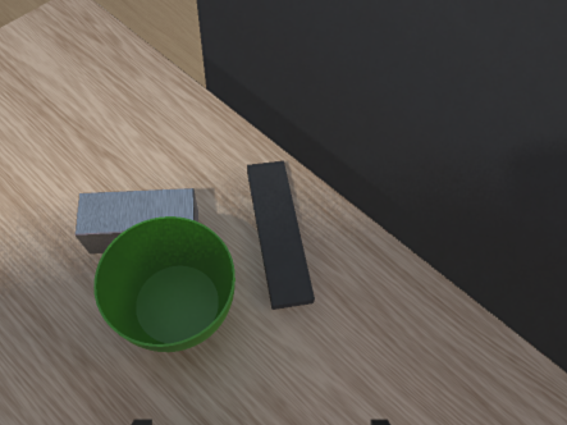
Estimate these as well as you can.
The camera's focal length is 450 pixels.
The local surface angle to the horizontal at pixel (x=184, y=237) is 81 deg.
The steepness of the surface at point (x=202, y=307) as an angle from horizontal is 0 deg.
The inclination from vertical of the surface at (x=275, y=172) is 90 deg.
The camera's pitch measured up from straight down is 29 deg.
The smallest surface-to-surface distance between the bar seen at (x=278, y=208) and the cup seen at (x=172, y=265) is 35mm.
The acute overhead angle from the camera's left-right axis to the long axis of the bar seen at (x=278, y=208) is 79 deg.
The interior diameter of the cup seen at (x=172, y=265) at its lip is 89mm.
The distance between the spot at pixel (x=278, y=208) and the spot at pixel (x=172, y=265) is 103mm.
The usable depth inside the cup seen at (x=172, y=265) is 57mm.
